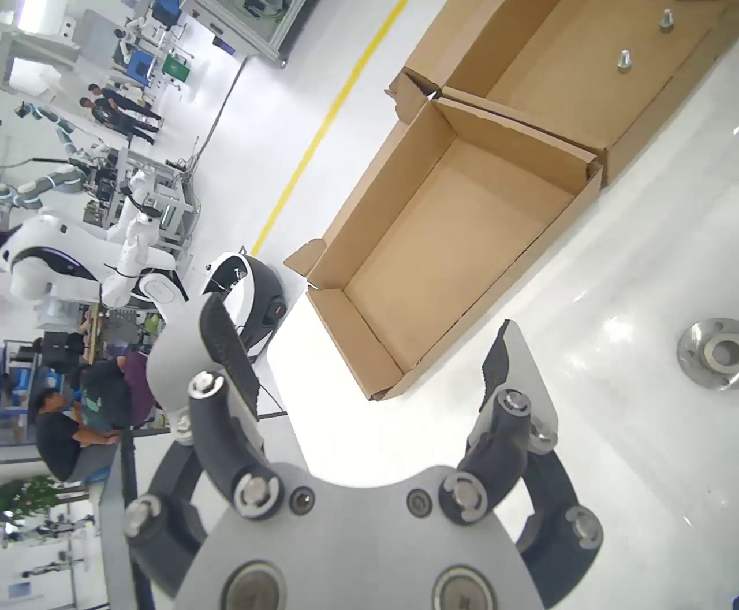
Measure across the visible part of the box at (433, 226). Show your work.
True span ≈ 32.5 cm
Edge pixels: (330, 335), (529, 127)
Span in pixels = √((529 − 330)² + (335 − 127)²) = 288 px
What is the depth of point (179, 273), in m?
3.359
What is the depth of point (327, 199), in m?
1.676
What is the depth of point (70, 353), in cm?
287.1
